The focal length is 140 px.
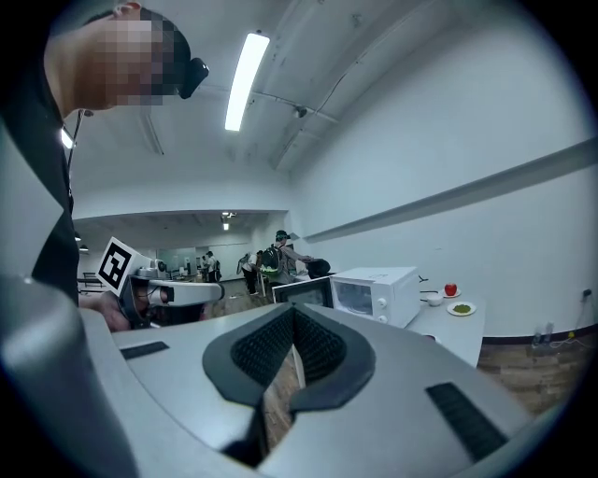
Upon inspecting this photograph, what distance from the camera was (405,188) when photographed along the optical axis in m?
1.188

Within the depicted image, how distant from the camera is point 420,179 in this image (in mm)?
1040

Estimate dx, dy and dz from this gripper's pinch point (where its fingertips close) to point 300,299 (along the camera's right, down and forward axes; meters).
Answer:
(0.028, 0.326, 0.689)

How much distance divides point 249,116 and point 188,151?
153.8 cm

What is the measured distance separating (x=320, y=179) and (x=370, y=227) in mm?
1192

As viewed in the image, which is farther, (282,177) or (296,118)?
(282,177)

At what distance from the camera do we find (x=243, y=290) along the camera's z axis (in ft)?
14.539

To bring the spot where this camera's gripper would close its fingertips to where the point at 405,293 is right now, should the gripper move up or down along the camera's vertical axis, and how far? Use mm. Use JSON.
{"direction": "down", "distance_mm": 203}

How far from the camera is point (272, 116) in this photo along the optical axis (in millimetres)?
1843

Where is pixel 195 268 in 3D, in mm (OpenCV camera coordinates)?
(-3755, 1229, 4540)

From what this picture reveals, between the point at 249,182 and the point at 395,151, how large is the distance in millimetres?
2636

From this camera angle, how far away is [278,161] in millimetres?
2858

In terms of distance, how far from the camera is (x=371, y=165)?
1.496 metres

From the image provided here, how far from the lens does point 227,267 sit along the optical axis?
4.932m

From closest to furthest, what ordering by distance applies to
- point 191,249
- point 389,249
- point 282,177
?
point 389,249, point 282,177, point 191,249

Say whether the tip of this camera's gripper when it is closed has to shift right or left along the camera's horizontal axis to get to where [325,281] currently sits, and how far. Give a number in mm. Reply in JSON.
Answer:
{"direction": "right", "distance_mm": 184}

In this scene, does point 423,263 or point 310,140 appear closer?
point 423,263

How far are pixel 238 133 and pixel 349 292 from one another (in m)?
2.715

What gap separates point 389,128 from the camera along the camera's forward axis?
1.193 m

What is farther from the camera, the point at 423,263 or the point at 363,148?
the point at 363,148

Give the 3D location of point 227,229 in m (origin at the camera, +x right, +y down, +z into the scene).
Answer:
(-2.618, -0.236, 5.031)

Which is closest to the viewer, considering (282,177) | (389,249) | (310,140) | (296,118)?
(389,249)

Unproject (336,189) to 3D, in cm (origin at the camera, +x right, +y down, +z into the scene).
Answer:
(61.1, -69.5, 206.0)

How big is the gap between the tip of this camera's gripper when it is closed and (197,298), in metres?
0.144

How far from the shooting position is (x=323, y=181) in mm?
2304

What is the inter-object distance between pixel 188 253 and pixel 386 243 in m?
5.876

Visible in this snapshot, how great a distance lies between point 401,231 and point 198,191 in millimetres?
3276
